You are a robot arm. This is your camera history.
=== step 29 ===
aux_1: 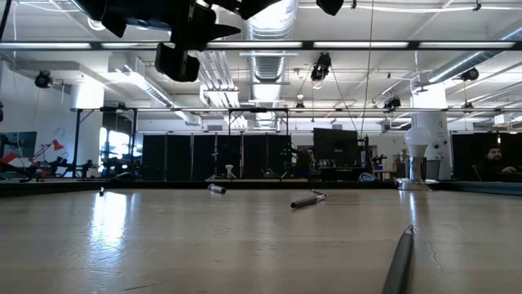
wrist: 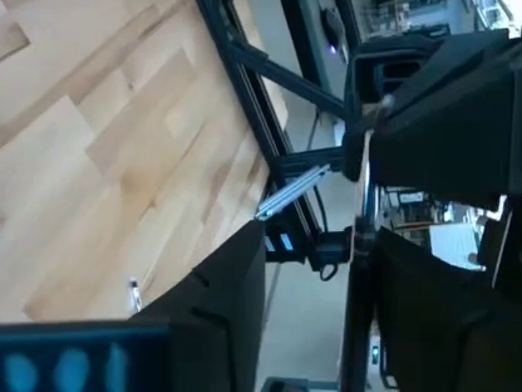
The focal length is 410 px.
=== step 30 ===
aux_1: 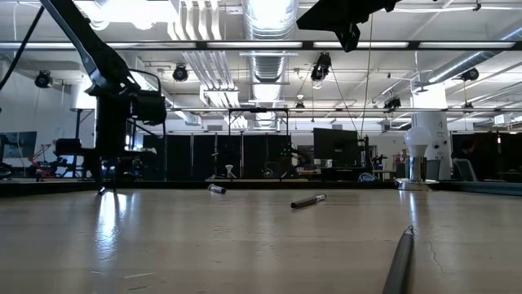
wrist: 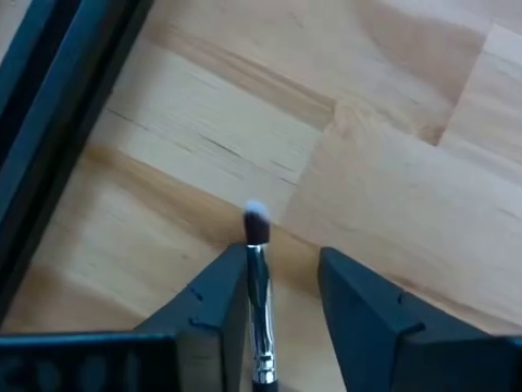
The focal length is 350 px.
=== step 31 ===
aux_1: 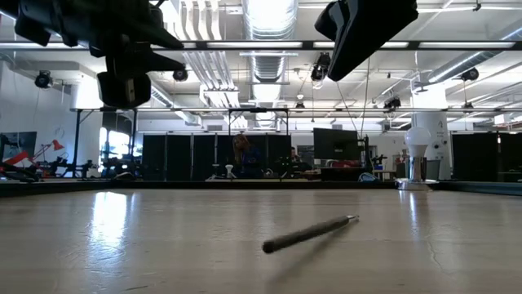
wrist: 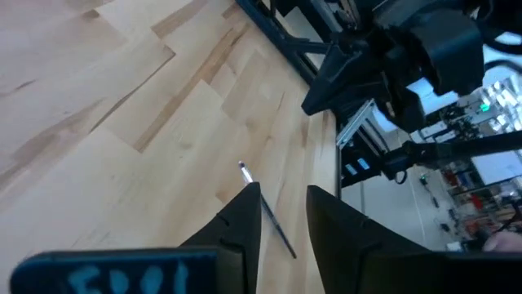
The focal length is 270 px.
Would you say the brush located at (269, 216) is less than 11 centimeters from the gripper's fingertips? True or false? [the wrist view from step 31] False
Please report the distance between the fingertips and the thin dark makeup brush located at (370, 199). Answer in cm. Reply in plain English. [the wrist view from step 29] roughly 2.1 centimeters
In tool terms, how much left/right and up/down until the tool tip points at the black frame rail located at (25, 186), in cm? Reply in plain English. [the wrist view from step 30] Move 7.4 centimeters left and 2.6 centimeters up to align with the black frame rail located at (25, 186).
